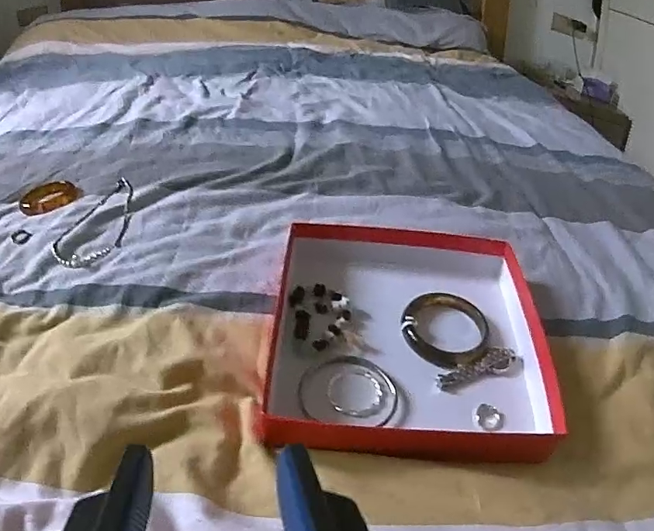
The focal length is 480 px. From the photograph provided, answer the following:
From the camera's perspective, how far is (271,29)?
1.38m

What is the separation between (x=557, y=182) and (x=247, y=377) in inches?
21.77

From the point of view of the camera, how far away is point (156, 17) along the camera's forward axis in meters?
1.38

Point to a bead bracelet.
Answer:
(304, 322)

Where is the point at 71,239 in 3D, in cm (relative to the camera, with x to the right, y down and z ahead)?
(-25.7, -3.2, 43.8)

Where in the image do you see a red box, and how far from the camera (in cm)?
[401,443], 27.2 cm

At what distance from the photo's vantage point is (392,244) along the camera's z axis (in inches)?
16.99

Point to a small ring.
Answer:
(488, 417)

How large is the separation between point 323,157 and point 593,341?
40.0cm

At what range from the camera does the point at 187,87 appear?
916 millimetres

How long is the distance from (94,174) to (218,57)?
0.70m

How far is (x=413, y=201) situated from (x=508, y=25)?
1.72m

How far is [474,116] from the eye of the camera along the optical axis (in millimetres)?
855

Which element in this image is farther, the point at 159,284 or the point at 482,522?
the point at 159,284

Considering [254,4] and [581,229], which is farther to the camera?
[254,4]

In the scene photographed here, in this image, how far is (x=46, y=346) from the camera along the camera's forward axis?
0.32 meters

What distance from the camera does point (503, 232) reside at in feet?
1.65

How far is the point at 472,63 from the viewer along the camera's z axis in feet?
4.30

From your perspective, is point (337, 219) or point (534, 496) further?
point (337, 219)

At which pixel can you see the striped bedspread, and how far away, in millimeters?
(36,369), 300 millimeters

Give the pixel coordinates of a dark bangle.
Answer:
(414,330)

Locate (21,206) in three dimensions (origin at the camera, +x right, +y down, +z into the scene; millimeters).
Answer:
(-366, -84, 495)
